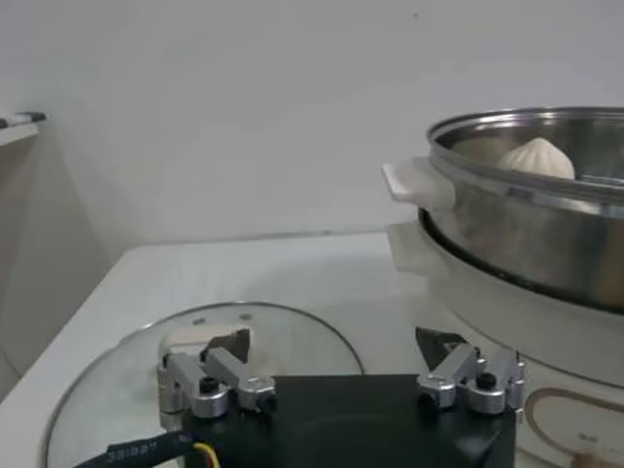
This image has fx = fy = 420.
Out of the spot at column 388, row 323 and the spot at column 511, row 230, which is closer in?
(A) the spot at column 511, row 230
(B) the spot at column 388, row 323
A
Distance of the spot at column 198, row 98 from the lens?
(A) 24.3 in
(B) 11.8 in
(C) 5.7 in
A
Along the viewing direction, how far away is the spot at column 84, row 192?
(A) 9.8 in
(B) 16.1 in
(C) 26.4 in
C
